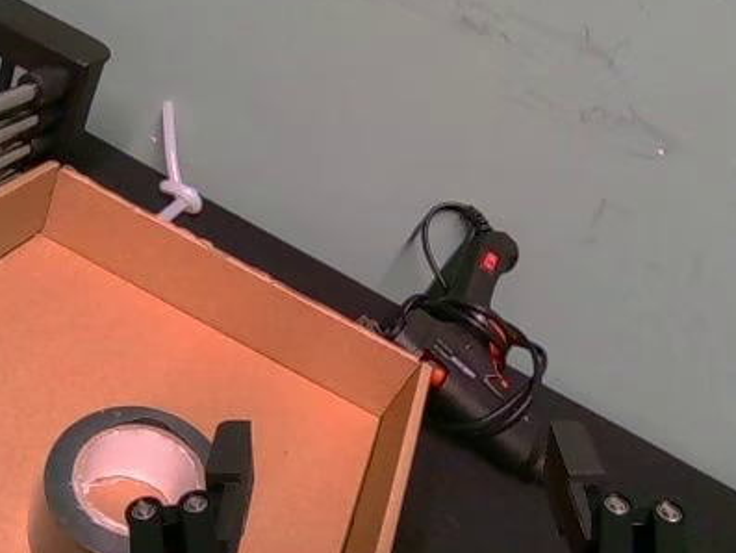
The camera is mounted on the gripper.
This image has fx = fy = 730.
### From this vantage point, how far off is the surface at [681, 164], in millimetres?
approximately 374mm

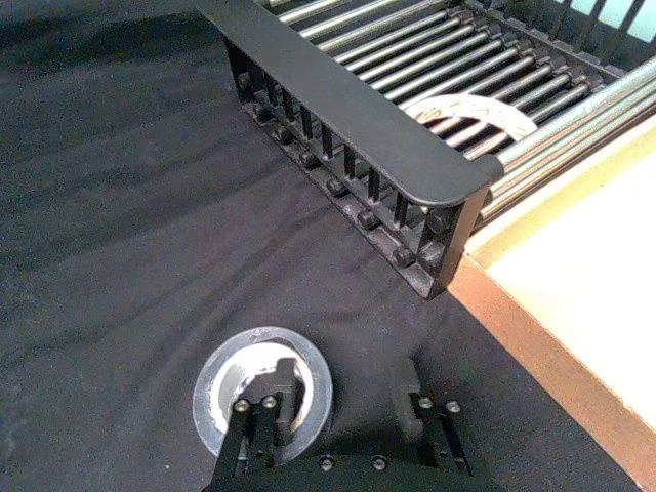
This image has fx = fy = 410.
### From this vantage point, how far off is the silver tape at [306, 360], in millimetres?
approximately 177mm

